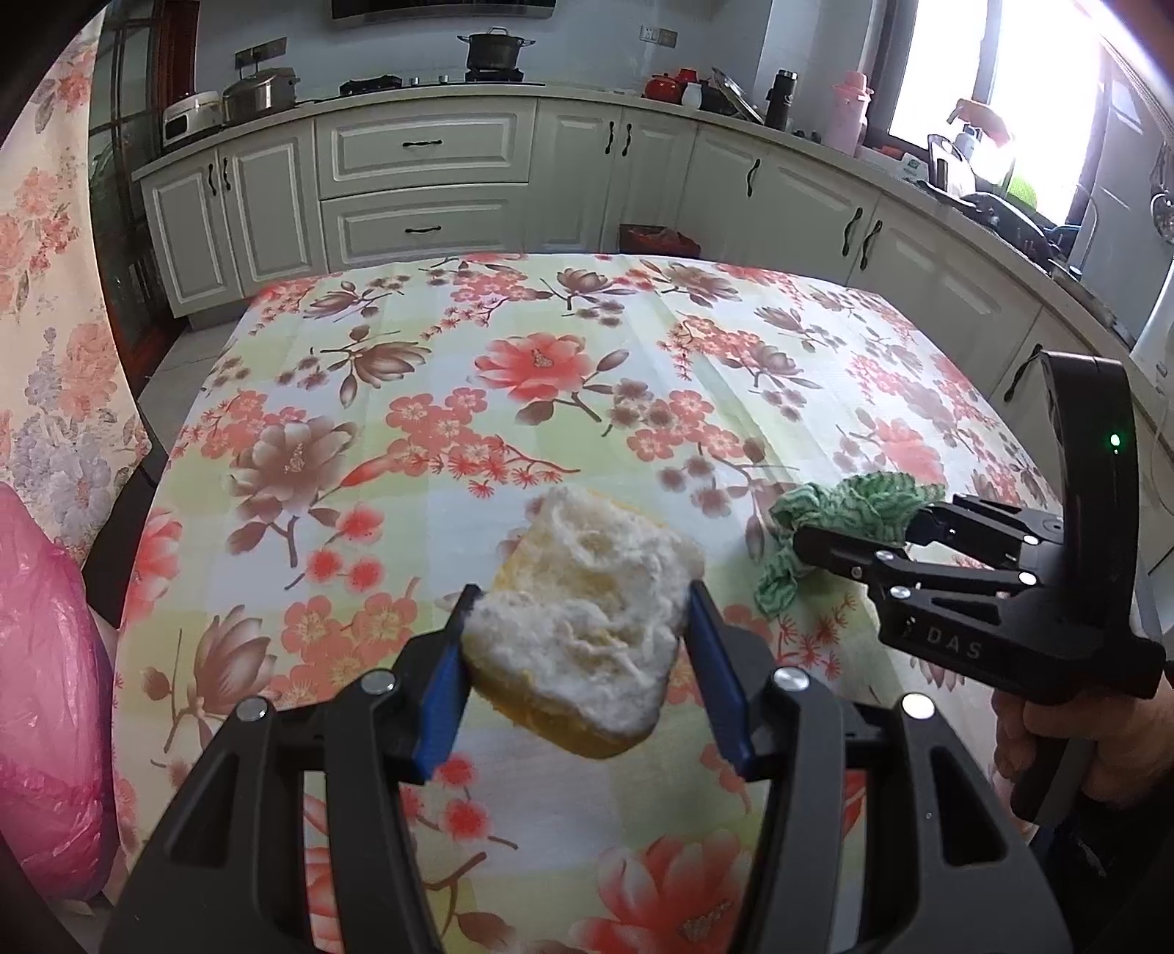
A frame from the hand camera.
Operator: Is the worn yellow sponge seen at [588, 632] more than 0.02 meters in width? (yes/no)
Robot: Yes
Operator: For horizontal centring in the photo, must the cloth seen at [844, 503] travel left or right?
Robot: Left
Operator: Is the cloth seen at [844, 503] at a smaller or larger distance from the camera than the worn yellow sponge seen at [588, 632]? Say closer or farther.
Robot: Farther
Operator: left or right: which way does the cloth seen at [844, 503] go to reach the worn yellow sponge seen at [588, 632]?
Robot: Left
